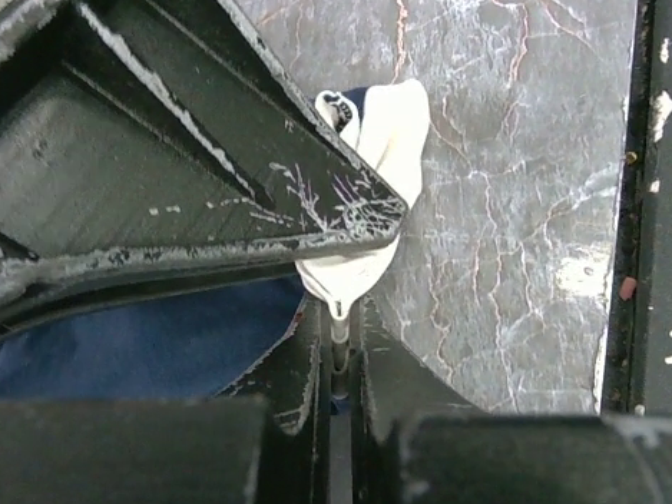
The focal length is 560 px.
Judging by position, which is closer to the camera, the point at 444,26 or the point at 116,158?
the point at 116,158

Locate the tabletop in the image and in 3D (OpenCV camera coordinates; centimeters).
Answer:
[500,100], at (4.6, -4.2, 15.2)

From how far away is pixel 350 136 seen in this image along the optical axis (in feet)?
0.472

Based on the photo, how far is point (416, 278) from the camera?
15.1 cm

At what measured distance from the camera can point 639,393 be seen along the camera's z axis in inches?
4.91

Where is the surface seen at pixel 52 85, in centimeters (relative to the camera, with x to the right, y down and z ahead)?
(-4.6, -2.7, 9.0)

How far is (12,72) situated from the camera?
3.19 inches

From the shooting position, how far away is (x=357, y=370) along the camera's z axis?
0.306 ft

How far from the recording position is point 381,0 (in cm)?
17.4

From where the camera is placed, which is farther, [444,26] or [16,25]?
[444,26]

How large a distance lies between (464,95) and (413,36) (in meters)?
0.027

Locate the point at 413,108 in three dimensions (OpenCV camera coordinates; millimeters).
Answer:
(21, -39, 150)

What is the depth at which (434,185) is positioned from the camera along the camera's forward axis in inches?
6.08

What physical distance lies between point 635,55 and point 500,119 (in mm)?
37

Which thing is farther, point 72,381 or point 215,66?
point 72,381

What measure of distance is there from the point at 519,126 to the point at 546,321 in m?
0.052

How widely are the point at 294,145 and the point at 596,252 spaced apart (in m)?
0.078

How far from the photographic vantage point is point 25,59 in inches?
3.23
